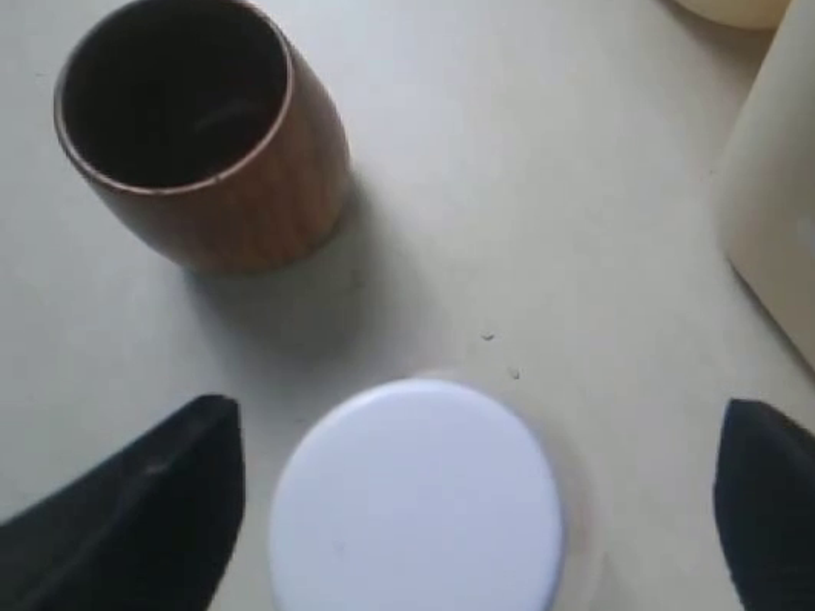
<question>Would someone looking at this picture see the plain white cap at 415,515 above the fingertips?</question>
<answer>No.</answer>
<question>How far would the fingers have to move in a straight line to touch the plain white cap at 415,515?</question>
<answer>2.5 centimetres.</answer>
